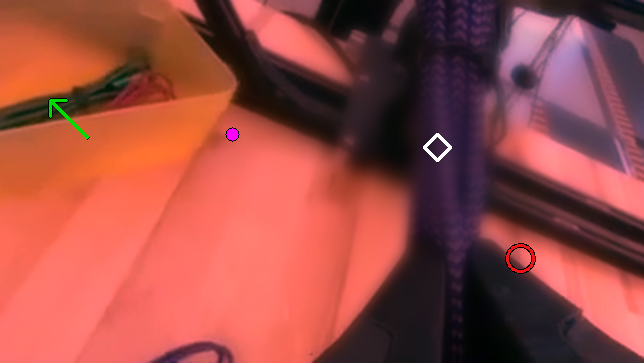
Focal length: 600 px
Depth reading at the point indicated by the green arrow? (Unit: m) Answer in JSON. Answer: {"value_m": 0.440}
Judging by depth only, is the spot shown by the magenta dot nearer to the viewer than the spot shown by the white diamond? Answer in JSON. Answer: {"value": false}
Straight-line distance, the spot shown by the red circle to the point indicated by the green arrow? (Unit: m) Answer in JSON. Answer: {"value_m": 0.406}
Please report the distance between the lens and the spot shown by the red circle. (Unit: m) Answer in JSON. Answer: {"value_m": 0.537}
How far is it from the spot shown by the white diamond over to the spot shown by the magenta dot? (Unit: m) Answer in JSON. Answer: {"value_m": 0.423}
